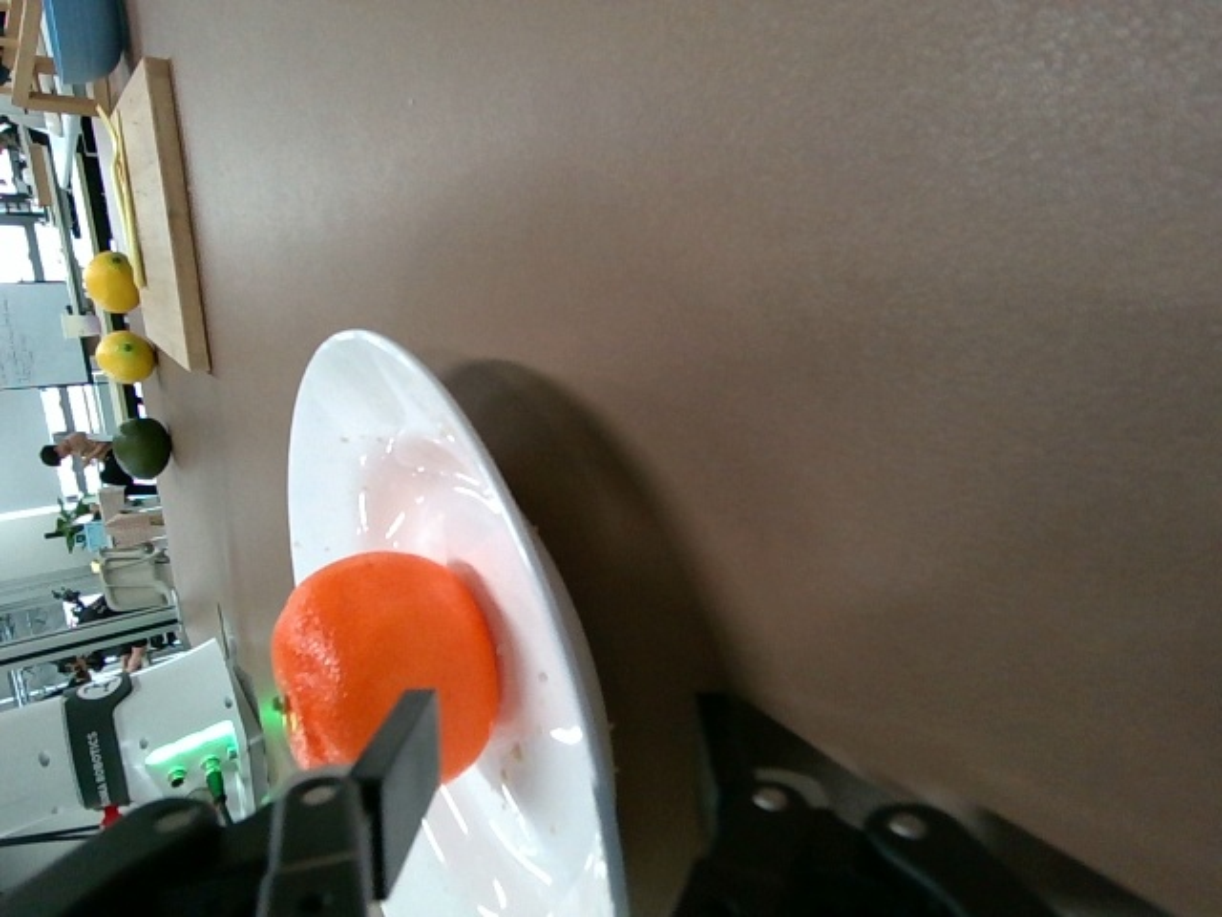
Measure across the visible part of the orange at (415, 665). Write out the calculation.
Real span ≈ 6.5 cm
Edge pixels: (272, 652), (496, 673)
Apparent span = √((496 − 272)² + (673 − 652)²) = 225 px
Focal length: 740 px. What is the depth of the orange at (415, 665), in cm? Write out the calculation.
Distance from the camera = focal length × real span / apparent span = 740 × 6.5 / 225 = 21.4 cm
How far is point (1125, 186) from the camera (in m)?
0.084
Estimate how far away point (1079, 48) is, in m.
0.086
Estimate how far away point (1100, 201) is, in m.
0.086
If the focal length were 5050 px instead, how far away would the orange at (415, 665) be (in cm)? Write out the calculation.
Distance from the camera = focal length × real span / apparent span = 5050 × 6.5 / 225 = 145.9 cm
